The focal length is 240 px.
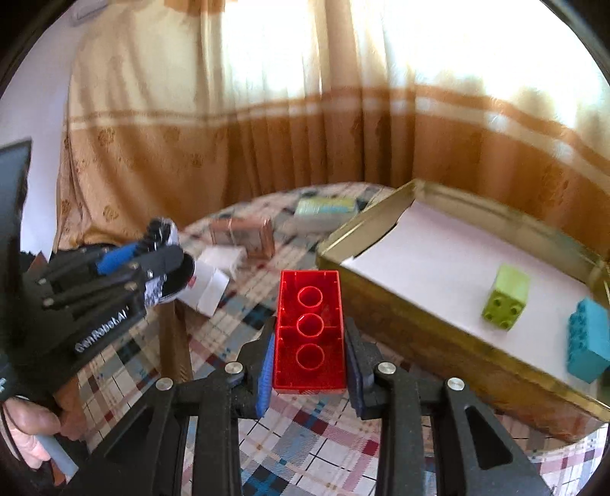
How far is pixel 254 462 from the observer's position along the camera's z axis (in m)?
0.100

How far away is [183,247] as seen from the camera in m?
0.279

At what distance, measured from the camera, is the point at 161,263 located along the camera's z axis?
13.7 centimetres

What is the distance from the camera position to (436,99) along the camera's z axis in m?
0.331

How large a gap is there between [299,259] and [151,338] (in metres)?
0.173

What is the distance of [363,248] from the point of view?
0.233m

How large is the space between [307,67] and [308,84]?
0.058 m

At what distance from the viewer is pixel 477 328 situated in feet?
0.465

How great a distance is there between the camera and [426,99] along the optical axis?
341 mm

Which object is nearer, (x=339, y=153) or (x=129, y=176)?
(x=339, y=153)

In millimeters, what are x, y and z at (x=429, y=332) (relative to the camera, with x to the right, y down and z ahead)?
(69, 39, 115)

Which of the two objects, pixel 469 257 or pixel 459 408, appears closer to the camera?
pixel 459 408

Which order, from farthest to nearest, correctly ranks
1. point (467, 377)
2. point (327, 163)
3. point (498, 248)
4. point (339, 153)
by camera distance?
point (327, 163) → point (339, 153) → point (498, 248) → point (467, 377)

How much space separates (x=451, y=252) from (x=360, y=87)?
493 millimetres

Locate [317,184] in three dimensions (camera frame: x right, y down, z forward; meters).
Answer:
(0.032, -0.266, 0.758)

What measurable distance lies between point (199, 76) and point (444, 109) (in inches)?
43.73

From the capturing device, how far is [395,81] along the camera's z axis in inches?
14.83

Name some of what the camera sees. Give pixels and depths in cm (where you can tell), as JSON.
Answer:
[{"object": "red building brick", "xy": [309, 324], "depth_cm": 11.0}, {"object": "lime-green brick", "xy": [507, 301], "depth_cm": 12.4}, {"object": "white carton", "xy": [209, 285], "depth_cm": 19.3}, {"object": "teal brick", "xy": [588, 343]}, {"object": "gold tin", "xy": [381, 301], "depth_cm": 13.5}]
